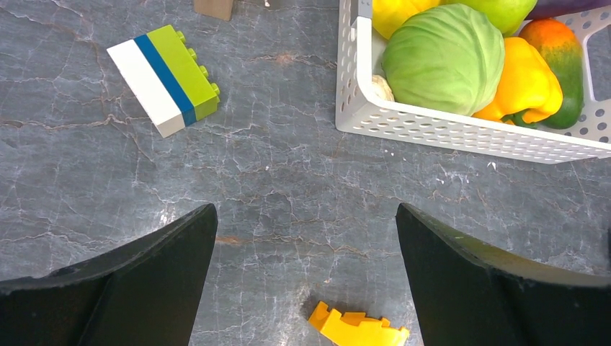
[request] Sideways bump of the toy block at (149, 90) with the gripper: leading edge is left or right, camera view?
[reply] left
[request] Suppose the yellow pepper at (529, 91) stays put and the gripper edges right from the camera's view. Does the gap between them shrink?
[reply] yes
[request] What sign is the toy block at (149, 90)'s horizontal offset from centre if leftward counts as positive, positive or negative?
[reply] positive
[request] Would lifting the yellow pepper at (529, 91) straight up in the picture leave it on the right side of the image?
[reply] yes
